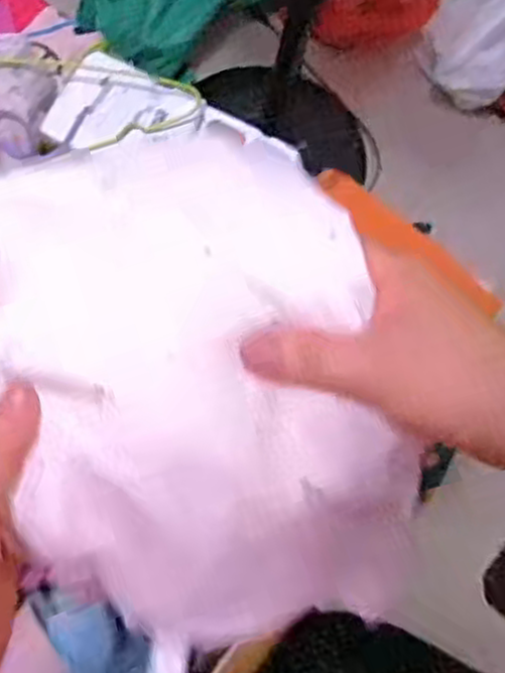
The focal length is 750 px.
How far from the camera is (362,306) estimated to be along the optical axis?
303 mm

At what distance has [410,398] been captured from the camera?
30.1cm

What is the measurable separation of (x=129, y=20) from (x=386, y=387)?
1116 mm

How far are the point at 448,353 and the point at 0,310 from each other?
0.173m

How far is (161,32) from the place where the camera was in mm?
1220

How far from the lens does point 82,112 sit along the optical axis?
824 millimetres

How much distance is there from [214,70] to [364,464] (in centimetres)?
104.0

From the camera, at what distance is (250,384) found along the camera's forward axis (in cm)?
30.3

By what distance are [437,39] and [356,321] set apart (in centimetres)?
114.1

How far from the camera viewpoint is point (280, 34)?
1.174 meters

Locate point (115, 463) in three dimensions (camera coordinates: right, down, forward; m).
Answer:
(-0.055, 0.049, 0.306)

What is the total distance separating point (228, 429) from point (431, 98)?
1.220 m

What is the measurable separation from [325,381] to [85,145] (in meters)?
0.597

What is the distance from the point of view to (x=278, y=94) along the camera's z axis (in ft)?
4.003

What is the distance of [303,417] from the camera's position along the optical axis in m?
0.319

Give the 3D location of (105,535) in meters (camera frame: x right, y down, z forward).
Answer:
(-0.065, 0.083, 0.339)

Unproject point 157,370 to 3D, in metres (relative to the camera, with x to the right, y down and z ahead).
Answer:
(-0.038, 0.012, 0.298)

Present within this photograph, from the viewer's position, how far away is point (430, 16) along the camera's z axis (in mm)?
1276
